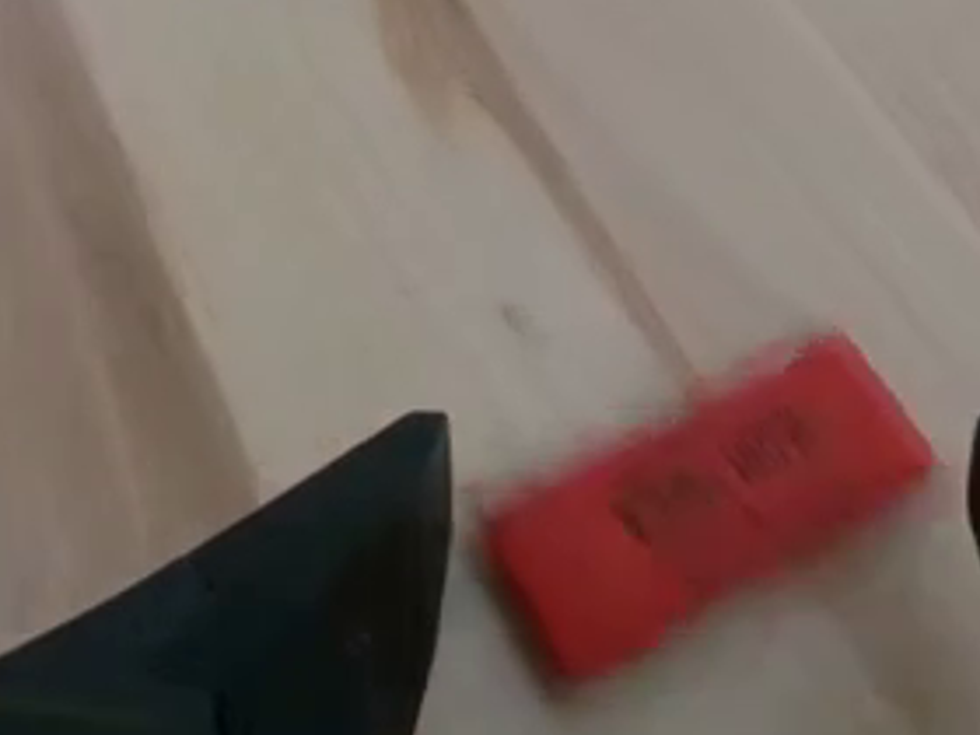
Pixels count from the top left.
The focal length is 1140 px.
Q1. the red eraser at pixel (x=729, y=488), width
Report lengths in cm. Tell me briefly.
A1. The physical width of the red eraser at pixel (x=729, y=488) comes out to 1.8 centimetres.

